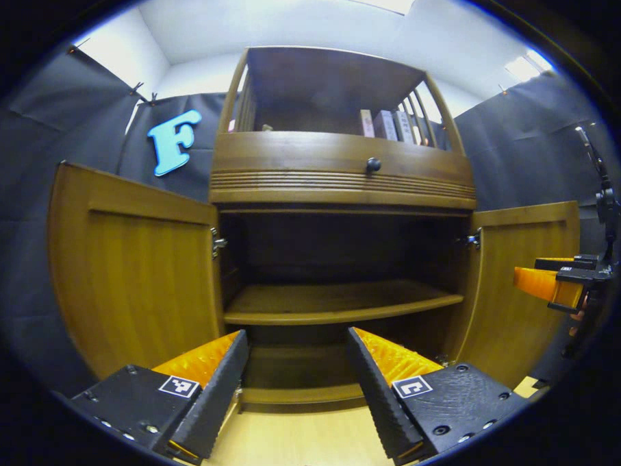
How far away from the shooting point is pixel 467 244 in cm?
40.4

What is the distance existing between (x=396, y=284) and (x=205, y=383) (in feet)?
2.062

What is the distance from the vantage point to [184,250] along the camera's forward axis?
25.1cm

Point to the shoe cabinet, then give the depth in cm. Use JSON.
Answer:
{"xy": [340, 179], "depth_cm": 35.2}

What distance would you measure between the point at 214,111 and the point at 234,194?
0.788 metres

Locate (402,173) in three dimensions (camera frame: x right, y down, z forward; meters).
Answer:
(0.172, -0.127, 0.371)

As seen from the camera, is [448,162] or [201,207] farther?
[448,162]

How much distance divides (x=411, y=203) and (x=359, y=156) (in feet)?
0.437

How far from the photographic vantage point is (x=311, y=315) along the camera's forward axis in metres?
0.372

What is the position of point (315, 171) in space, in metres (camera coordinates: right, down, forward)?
(0.009, -0.114, 0.347)

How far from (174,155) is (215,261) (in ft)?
2.282

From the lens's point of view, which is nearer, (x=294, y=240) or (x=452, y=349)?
(x=452, y=349)

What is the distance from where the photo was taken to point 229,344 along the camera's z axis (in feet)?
0.358

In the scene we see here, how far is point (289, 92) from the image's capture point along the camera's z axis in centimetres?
64.0

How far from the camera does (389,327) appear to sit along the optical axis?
72.3 centimetres

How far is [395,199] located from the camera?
361mm

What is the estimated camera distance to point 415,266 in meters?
0.636

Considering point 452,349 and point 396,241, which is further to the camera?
point 396,241
